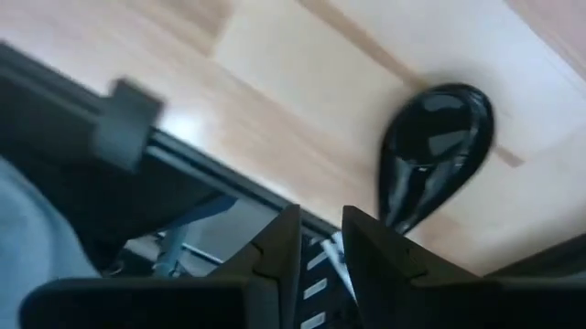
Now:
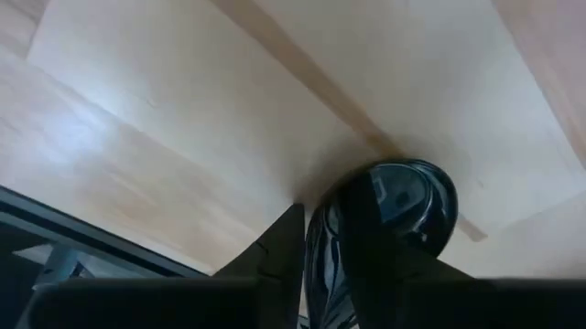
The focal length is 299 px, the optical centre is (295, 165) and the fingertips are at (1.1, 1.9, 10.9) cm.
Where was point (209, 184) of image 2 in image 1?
[307, 133]
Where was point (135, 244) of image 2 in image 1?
[258, 185]
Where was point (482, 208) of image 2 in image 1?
[515, 135]
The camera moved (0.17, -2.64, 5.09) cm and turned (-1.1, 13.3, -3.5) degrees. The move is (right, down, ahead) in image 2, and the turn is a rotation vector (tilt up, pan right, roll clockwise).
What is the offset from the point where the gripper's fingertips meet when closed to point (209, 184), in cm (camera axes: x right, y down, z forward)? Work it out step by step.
In image 1: (307, 133)
Lens distortion: small
Without the rotation = (307, 133) rotated by (1.1, -13.3, 3.5) degrees = (239, 125)
Parallax in y = 125 − 184 = -59 px
Pixels from centre = 125 − 165 = -40 px
Depth = (focal length × move down − pixels from centre × move ahead) / parallax = (299 × (-2.64) − (-40) × 5.09) / (-59) = (-789.36 − (-203.6)) / (-59) = -585.76 / (-59) = 9.9 cm
Right of the camera = (x − centre x) × depth / focal length = (209 − 295) × 9.9 / 299 = -2.8 cm
Down from the camera = (y − centre y) × depth / focal length = (184 − 165) × 9.9 / 299 = 0.6 cm
From the fingertips = (right, down, depth) − fingertips = (-2.8, 0.6, 9.9) − (1.1, 1.9, 10.9) = (-3.9, -1.3, -1.0) cm
Would closing now pinch that exact spot? maybe
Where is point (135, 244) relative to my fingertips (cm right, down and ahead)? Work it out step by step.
In image 1: (258, 185)
Lens distortion: small
Without the rotation = (258, 185) rotated by (1.1, -13.3, 3.5) degrees = (183, 176)
Parallax in y = 176 − 244 = -68 px
Pixels from centre = 176 − 165 = 11 px
Depth = (focal length × move down − pixels from centre × move ahead) / parallax = (299 × (-2.64) − 11 × 5.09) / (-68) = (-789.36 − 55.99) / (-68) = -845.35 / (-68) = 12.4 cm
Right of the camera = (x − centre x) × depth / focal length = (135 − 295) × 12.4 / 299 = -6.6 cm
Down from the camera = (y − centre y) × depth / focal length = (244 − 165) × 12.4 / 299 = 3.3 cm
From the fingertips = (right, down, depth) − fingertips = (-6.6, 3.3, 12.4) − (1.1, 1.9, 10.9) = (-7.7, 1.4, 1.5) cm
Would closing now pinch that exact spot? no
